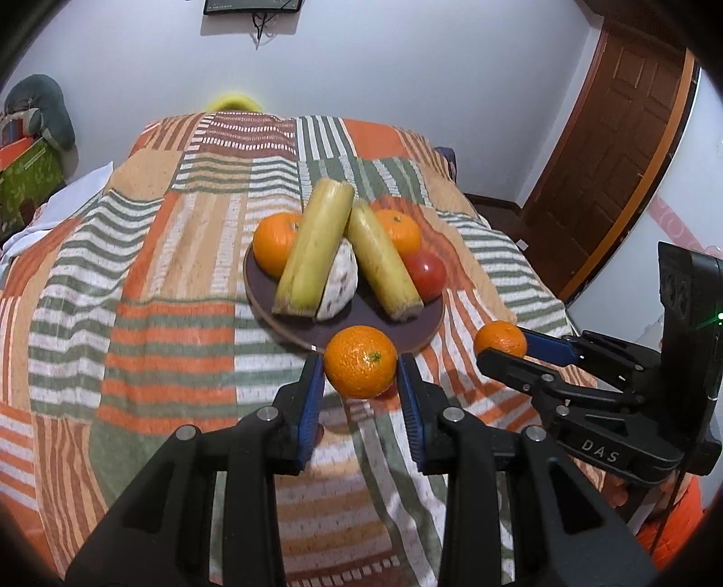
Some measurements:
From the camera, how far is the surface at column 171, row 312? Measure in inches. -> 7.5 inches.
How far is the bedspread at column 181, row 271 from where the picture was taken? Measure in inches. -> 8.8 inches.
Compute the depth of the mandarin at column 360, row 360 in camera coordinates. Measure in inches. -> 4.4 inches.
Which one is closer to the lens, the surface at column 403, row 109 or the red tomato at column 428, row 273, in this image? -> The red tomato at column 428, row 273.
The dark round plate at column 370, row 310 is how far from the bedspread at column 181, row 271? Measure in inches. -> 7.3 inches.
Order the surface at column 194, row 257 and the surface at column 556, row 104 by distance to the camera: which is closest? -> The surface at column 194, row 257.
